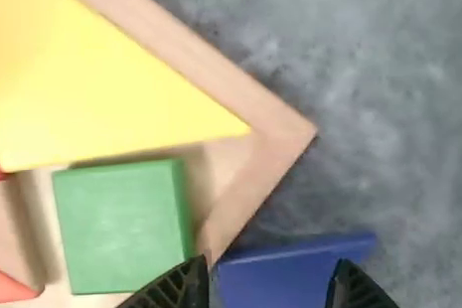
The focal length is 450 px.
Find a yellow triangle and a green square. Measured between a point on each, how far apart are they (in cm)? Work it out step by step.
Yellow triangle: pixel (77, 72), depth ≈ 11.7 cm
Green square: pixel (120, 225), depth ≈ 12.8 cm
Offset in the image plane ≈ 4.1 cm
Depth offset = 12.8 - 11.7 = 1.1 cm
Distance = sqrt(offset in the image plane^2 + depth offset^2) = sqrt(4.1^2 + 1.1^2) = 4.2 cm
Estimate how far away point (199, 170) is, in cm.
13.4
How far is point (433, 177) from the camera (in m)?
0.139
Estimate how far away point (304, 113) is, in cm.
13.2
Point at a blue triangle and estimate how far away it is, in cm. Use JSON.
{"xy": [277, 286], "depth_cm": 14.1}
